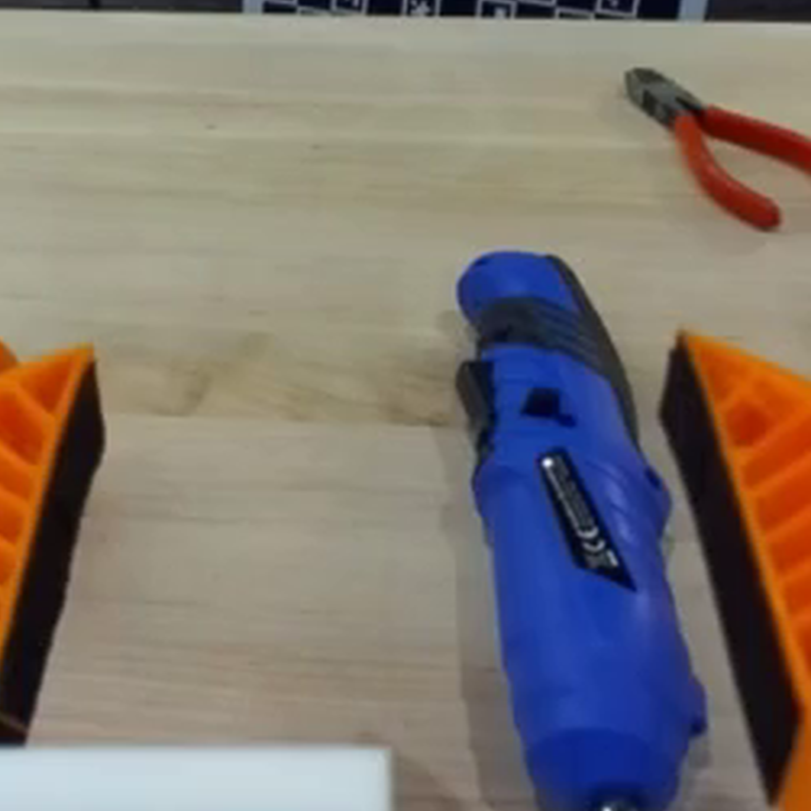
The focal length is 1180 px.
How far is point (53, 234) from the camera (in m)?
0.493
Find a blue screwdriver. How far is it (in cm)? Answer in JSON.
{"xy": [570, 495], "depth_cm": 32.2}
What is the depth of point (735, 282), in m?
0.464
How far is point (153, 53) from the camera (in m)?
0.616
